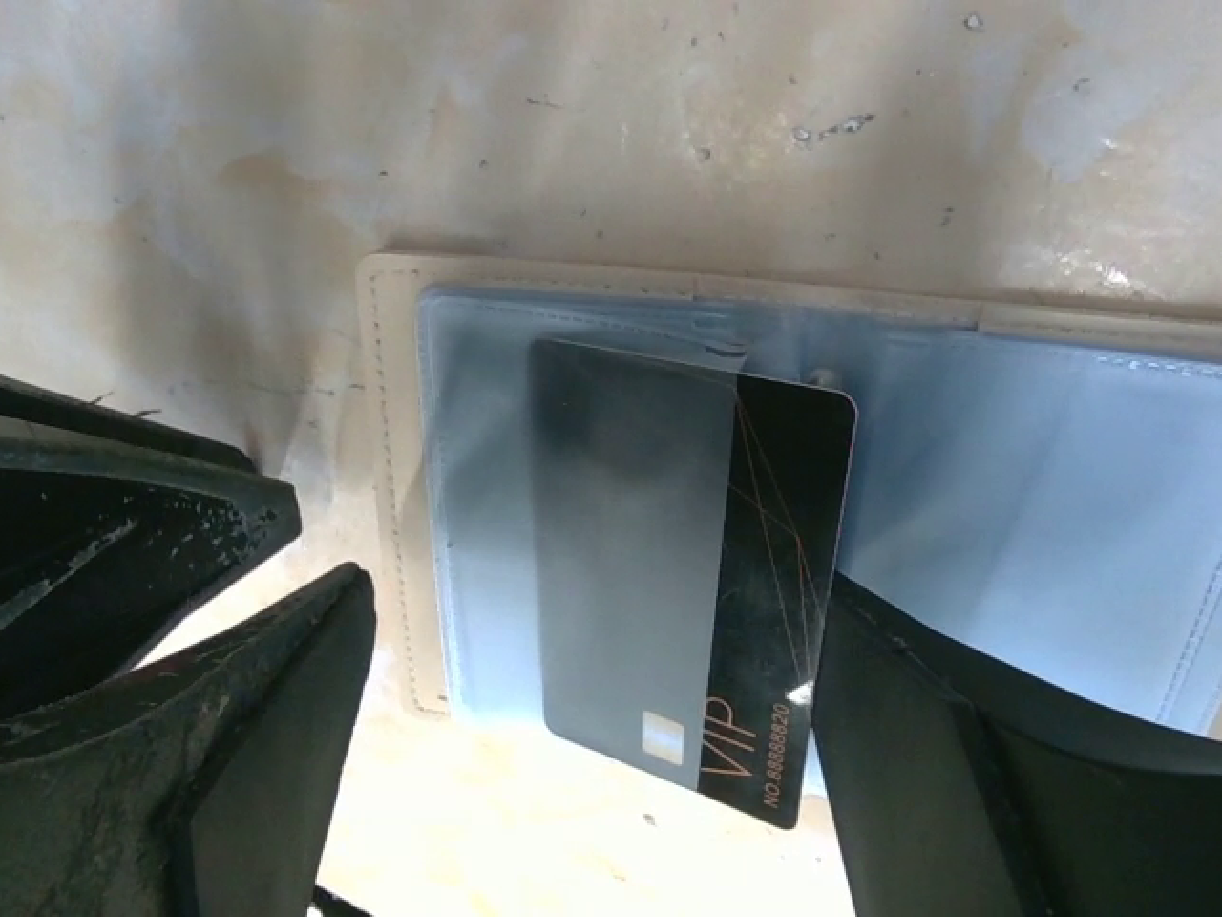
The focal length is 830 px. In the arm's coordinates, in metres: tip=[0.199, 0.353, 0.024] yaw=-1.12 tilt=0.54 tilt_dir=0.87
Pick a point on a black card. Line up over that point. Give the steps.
Black card: pixel (690, 459)
Spot straight below the gripper: (589, 573)
Offset right in the picture ≈ 0.018 m
Offset up in the picture ≈ 0.027 m
Picture right, in the arm's axes = (cos(yaw), sin(yaw)) = (cos(-1.12), sin(-1.12)) = (0.436, -0.900)
Picture up, in the arm's axes = (-sin(yaw), cos(yaw)) = (0.900, 0.436)
Move = offset right × picture right + offset up × picture up = 0.018 × (0.436, -0.900) + 0.027 × (0.900, 0.436) = (0.032, -0.004) m
New position = tip + move = (0.199, 0.353) + (0.032, -0.004) = (0.231, 0.349) m
Length of the move = √(0.032² + (-0.004)²) = 0.032 m
Lined up to begin with (within 0.02 m)? 0.032 ≥ 0.02, so no
